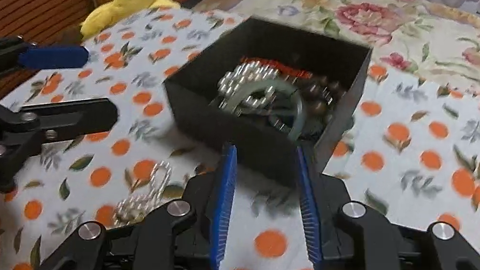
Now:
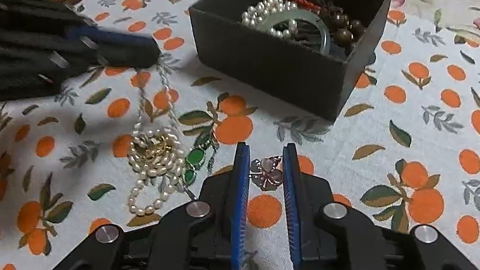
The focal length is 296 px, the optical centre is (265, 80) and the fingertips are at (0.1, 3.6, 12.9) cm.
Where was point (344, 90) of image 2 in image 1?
[319, 162]
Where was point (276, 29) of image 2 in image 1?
[253, 98]
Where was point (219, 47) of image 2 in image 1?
[195, 119]
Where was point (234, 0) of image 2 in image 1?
[210, 69]
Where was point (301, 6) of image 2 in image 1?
[278, 72]
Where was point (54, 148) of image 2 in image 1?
[41, 213]
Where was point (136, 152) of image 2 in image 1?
[119, 223]
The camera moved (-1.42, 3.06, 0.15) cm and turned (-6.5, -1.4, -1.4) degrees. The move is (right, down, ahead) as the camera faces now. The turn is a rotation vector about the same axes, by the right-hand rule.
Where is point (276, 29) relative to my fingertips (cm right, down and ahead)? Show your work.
Match in image 1: (253, 98)
Lens distortion: small
With the camera's turn undone = (253, 98) rotated by (6.5, 1.4, 1.4) degrees = (260, 64)
Shift in y = 64 - 29 = 35 px
Pixels from centre = 64 - 80 = -16 px
Depth = (focal length * move down - pixels from centre * move ahead) / shift = (296 * 3.06 - (-16) * 0.15) / 35 = (905.76 - (-2.4)) / 35 = 908.16 / 35 = 25.9 cm
Right of the camera = (x - centre x) * depth / focal length = (276 - 265) * 25.9 / 296 = 1.0 cm
Down from the camera = (y - centre y) * depth / focal length = (29 - 80) * 25.9 / 296 = -4.5 cm
Offset = (right, down, depth) - fingertips = (1.0, -4.5, 25.9) - (0.1, 3.6, 12.9) = (0.9, -8.1, 13.0) cm
Between the fingers? no
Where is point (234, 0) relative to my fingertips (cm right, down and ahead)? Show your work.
Match in image 1: (210, 69)
Lens distortion: small
With the camera's turn undone = (210, 69) rotated by (6.5, 1.4, 1.4) degrees = (218, 34)
Shift in y = 34 - 0 = 34 px
Pixels from centre = 34 - 80 = -46 px
Depth = (focal length * move down - pixels from centre * move ahead) / shift = (296 * 3.06 - (-46) * 0.15) / 34 = (905.76 - (-6.9)) / 34 = 912.66 / 34 = 26.8 cm
Right of the camera: about -3.0 cm
Down from the camera: about -7.5 cm
Offset = (right, down, depth) - fingertips = (-3.0, -7.5, 26.8) - (0.1, 3.6, 12.9) = (-3.1, -11.1, 13.9) cm
Between the fingers? no
